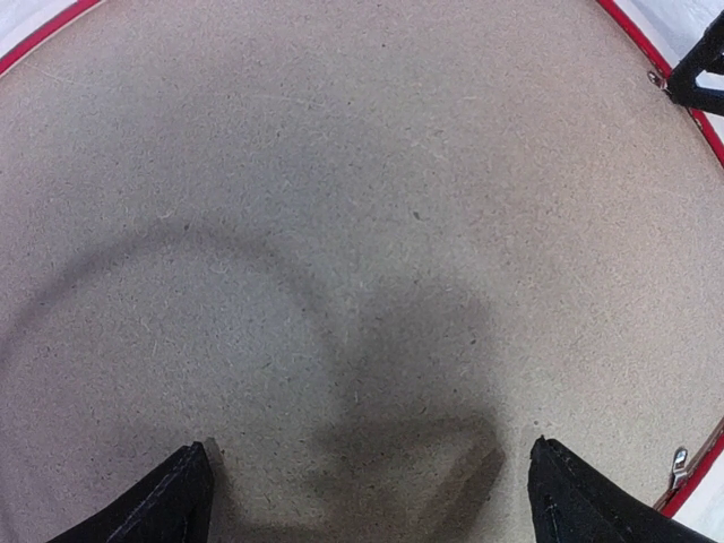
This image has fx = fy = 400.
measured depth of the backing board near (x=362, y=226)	4 in
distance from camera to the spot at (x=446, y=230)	5 in
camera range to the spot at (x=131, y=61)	5 in
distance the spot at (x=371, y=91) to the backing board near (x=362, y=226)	2 in
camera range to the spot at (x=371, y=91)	5 in
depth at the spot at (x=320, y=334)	4 in
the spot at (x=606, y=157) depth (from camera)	5 in
